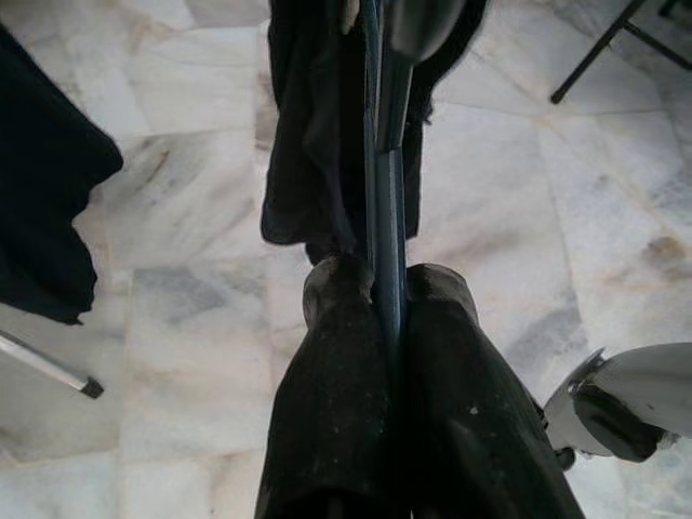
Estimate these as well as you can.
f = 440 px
What is the distance between the camera and pixel (655, 211)?
[a] 95 centimetres
[b] 20 centimetres
[c] 44 centimetres
[a] 95 centimetres

Quick one: depth of pixel (625, 121)?
[a] 149 centimetres
[b] 103 centimetres
[b] 103 centimetres

depth check: pixel (598, 374) vs pixel (132, 81), which is farther
[a] pixel (598, 374)
[b] pixel (132, 81)
[b] pixel (132, 81)

Determine whether pixel (518, 268) is located at a distance greater than 140 centimetres from the camera.
[a] Yes
[b] No
[b] No

At what distance from the camera does pixel (281, 342) appear?
[a] 84 centimetres
[b] 150 centimetres
[a] 84 centimetres

Need depth of pixel (255, 112) from the camera.
[a] 199 centimetres
[b] 52 centimetres
[c] 27 centimetres
[d] 102 centimetres
[d] 102 centimetres

